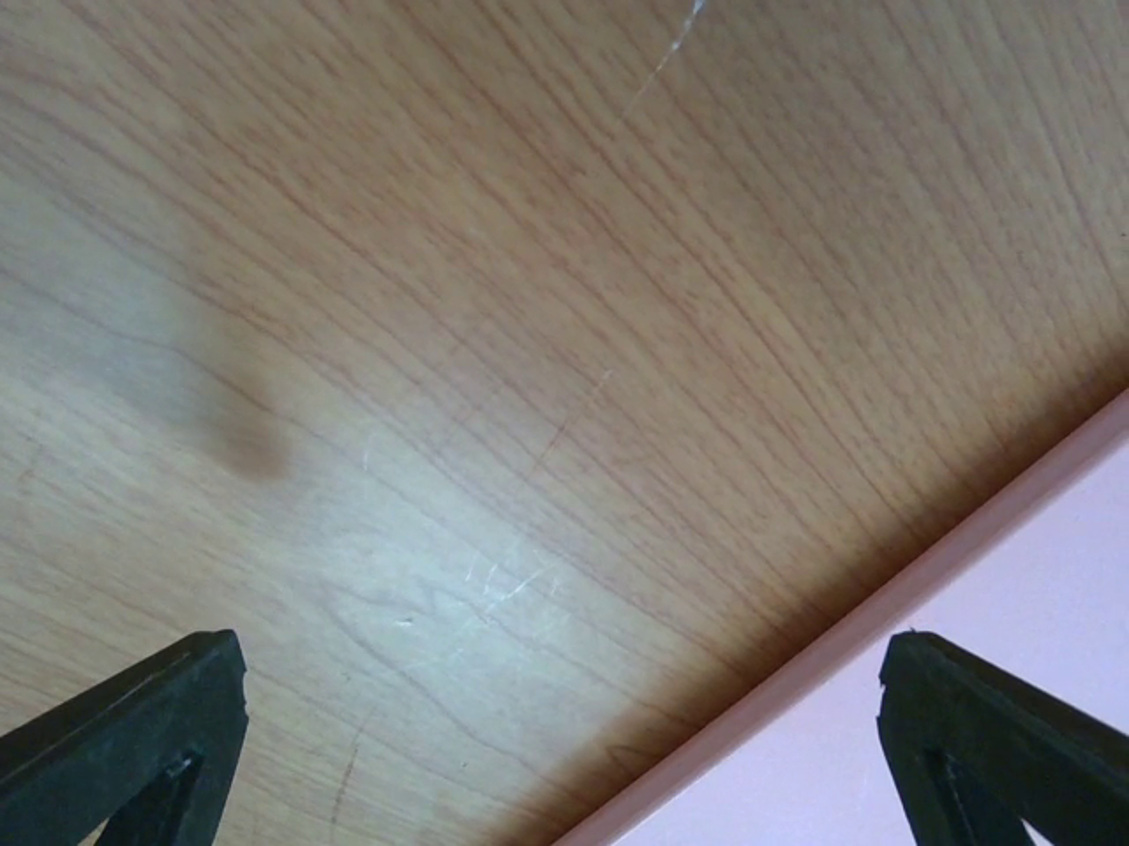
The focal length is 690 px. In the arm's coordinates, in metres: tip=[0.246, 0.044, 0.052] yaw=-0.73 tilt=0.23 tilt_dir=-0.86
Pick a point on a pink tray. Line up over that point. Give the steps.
Pink tray: pixel (1025, 586)
Going straight down, the gripper lands at: (514, 516)
Offset right in the picture: about 0.127 m
Offset up in the picture: about -0.038 m
Picture right, in the arm's axes = (cos(yaw), sin(yaw)) = (cos(-0.73), sin(-0.73)) = (0.745, -0.667)
Picture up, in the arm's axes = (-sin(yaw), cos(yaw)) = (0.667, 0.745)
Move = offset right * picture right + offset up * picture up = 0.127 * (0.745, -0.667) + (-0.038) * (0.667, 0.745) = (0.069, -0.113) m
Target = tip + move = (0.246, 0.044) + (0.069, -0.113) = (0.315, -0.069) m
Distance to move = sqrt(0.069^2 + (-0.113)^2) = 0.132 m
Already lined up (within 0.02 m)? 0.132 >= 0.02, so no
